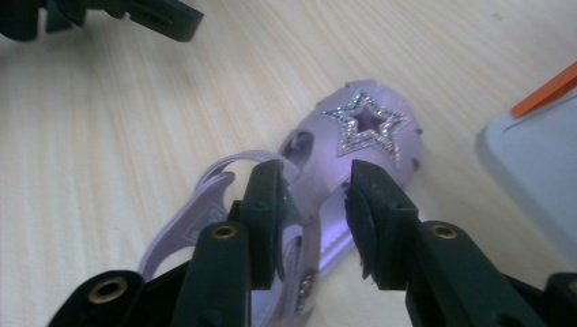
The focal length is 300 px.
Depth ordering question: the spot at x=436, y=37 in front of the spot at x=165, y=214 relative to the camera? no
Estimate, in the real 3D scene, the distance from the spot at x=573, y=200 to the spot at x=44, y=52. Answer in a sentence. My estimate is 15.1 inches.
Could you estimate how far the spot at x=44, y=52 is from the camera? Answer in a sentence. The spot at x=44, y=52 sits about 9.5 inches away.
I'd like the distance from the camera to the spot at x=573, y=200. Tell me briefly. Depth: 6.5 inches.
